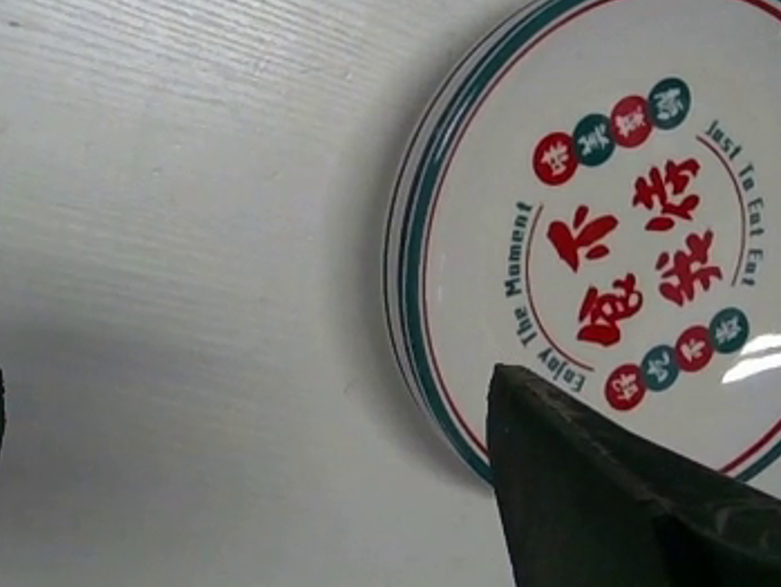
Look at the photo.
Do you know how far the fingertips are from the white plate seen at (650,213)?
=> 22.9 centimeters
